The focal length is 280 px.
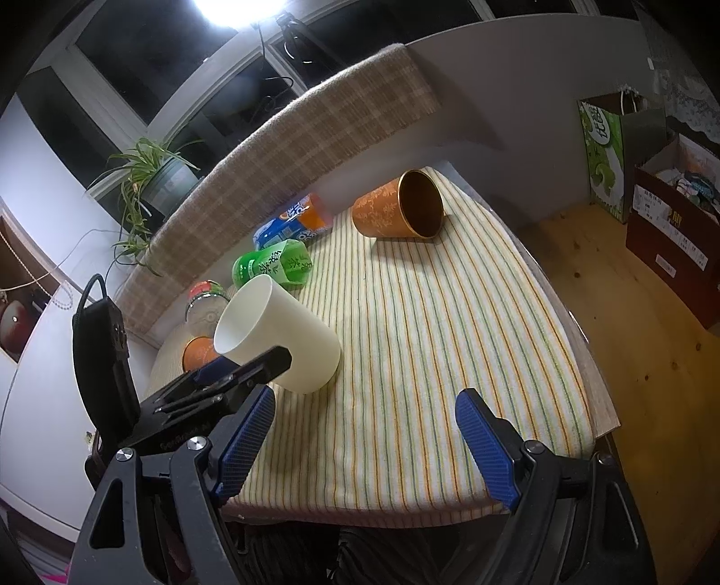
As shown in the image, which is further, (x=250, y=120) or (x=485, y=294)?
(x=250, y=120)

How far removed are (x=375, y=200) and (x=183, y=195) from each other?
0.523m

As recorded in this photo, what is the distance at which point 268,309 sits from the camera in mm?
190

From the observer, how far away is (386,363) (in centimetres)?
22.6

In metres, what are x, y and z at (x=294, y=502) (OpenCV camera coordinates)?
(-0.058, 0.161, 0.189)

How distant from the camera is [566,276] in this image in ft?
1.333

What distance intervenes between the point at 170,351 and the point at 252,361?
563 mm

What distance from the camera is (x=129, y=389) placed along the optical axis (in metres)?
0.133

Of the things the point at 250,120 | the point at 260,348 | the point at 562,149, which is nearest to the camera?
the point at 260,348

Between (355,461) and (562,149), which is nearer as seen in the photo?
(355,461)

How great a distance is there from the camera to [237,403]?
5.57 inches

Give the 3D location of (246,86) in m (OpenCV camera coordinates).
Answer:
(-0.484, -0.938, 0.791)

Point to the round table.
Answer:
[601,419]

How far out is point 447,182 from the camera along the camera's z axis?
32.4cm

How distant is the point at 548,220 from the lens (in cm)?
49.3

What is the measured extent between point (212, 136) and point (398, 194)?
3.954ft

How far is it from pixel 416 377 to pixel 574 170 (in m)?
0.579

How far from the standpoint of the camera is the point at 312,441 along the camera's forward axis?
0.218m
